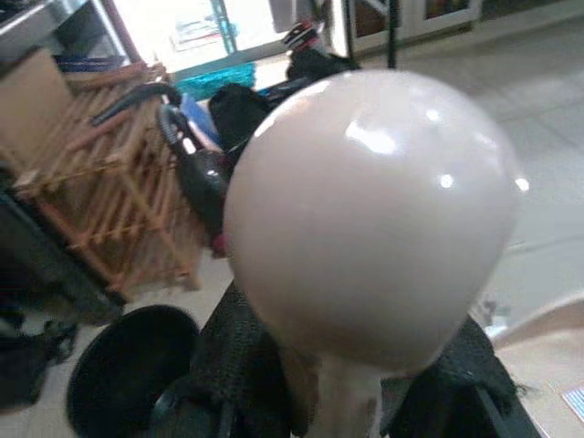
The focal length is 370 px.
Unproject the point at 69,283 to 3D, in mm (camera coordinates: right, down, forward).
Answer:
(-556, 160, 918)

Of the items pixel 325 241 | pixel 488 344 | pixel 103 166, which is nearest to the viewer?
pixel 325 241

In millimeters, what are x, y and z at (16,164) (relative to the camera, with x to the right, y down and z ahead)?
(-621, -120, 831)

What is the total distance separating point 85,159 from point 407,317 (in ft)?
3.037

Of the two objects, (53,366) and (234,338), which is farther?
(53,366)

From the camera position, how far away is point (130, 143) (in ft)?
2.670

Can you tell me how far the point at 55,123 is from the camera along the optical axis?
1010 millimetres

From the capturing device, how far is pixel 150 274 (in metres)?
1.088

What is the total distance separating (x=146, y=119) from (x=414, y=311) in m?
0.981

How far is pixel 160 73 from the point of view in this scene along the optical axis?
1.114 meters

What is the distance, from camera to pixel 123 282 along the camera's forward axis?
102.2 cm

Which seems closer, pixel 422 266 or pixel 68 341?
pixel 422 266

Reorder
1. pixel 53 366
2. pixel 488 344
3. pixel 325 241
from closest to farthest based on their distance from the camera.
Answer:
1. pixel 325 241
2. pixel 488 344
3. pixel 53 366

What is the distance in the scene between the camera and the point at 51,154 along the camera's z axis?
2.816 ft

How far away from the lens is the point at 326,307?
50 mm

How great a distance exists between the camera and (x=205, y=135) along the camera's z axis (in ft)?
3.370

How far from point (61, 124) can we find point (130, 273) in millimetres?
437

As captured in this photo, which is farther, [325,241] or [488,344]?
[488,344]

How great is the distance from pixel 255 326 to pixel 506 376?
0.042 metres

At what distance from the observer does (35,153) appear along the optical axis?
89.6 centimetres

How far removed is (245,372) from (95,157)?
87.7cm

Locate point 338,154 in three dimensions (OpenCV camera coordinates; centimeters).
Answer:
(0.5, -0.8, 4.6)

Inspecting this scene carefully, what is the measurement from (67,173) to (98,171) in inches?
2.76
